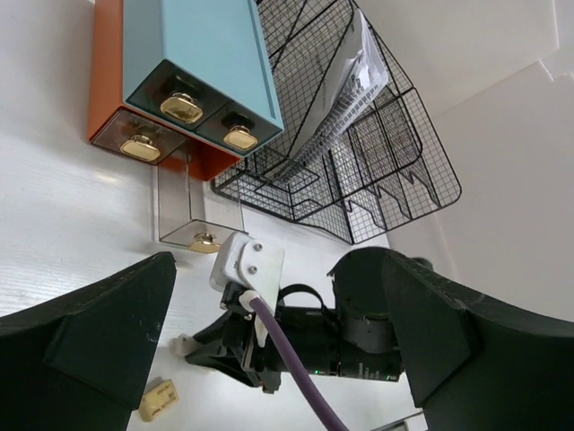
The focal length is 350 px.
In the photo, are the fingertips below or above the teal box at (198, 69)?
below
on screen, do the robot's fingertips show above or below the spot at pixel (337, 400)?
above
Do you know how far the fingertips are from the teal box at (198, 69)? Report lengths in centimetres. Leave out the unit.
25.0
